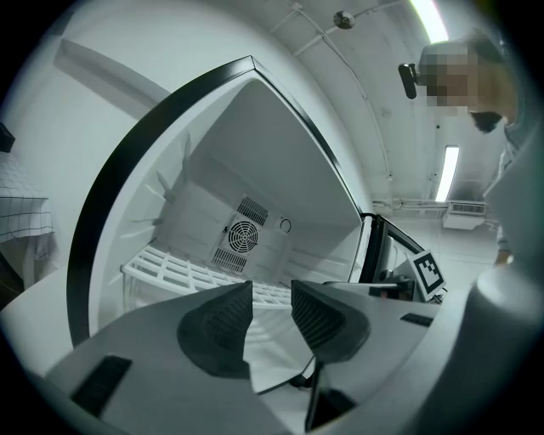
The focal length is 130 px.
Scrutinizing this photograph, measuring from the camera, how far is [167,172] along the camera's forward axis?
0.095 metres

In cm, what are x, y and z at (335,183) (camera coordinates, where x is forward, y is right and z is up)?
(22.1, 11.7, 6.4)

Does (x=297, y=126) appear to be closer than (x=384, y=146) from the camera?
Yes

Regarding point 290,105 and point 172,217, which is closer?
point 290,105

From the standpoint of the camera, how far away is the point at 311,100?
102.2cm

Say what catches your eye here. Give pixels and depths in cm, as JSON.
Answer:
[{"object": "shelf", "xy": [170, 270], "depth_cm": 12.5}]

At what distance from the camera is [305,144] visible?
17.0cm

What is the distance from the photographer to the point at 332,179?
0.700 feet

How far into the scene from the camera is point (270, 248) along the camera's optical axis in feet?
1.254

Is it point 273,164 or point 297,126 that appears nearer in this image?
point 297,126

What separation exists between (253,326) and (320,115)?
175.2 cm

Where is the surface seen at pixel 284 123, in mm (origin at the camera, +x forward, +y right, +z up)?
(151, 16, 128)

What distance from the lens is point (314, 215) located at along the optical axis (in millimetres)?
362

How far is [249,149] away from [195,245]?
230 millimetres

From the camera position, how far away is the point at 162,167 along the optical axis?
3.11 inches

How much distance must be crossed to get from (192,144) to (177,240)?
8.36 inches

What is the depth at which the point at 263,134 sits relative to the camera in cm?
17.8

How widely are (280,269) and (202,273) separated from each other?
272 millimetres
